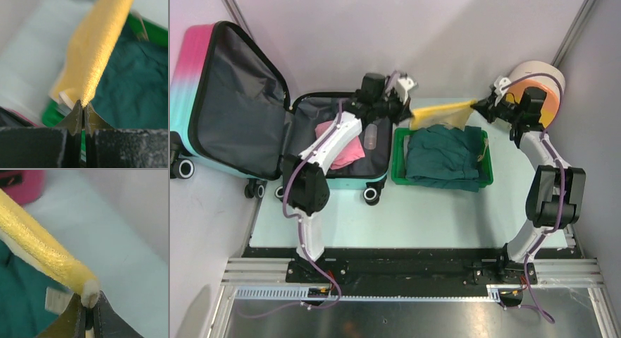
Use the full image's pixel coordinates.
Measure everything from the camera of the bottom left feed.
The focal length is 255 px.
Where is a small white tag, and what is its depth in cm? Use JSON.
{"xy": [57, 299], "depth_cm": 30.6}
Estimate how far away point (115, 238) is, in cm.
50.1
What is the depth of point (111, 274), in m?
0.45
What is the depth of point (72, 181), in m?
0.57
